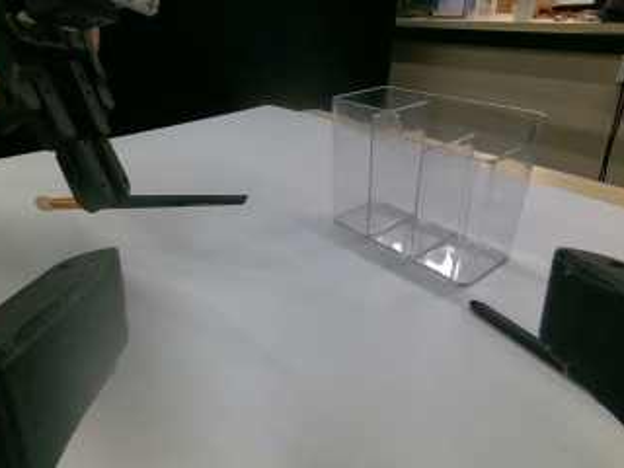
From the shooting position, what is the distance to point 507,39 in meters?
1.053

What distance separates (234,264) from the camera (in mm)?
299

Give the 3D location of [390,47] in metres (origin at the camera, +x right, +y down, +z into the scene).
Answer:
(0.267, -0.631, 1.444)

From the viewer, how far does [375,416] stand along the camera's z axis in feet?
0.622

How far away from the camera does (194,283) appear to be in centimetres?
27.8

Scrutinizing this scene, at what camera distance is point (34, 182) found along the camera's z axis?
43.5cm

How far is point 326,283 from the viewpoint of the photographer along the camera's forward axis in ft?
0.907

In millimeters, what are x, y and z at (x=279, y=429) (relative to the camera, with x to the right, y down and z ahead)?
(-14, 85, 183)

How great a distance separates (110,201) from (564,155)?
58.77 inches

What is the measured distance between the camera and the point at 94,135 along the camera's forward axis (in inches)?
9.97

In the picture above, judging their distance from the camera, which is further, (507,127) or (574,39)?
(574,39)

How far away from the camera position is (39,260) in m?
0.304

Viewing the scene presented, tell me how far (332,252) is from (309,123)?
13.88 inches

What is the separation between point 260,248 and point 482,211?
0.155m

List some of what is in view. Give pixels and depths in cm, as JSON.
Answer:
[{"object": "pencil", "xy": [182, 201], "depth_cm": 23.6}, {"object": "organizer", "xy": [426, 180], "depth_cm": 26.3}, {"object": "black pen", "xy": [513, 334], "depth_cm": 22.9}]

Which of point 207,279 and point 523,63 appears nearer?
point 207,279

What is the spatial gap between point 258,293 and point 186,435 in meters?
0.103

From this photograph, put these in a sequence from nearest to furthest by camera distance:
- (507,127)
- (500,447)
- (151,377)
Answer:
(500,447)
(151,377)
(507,127)
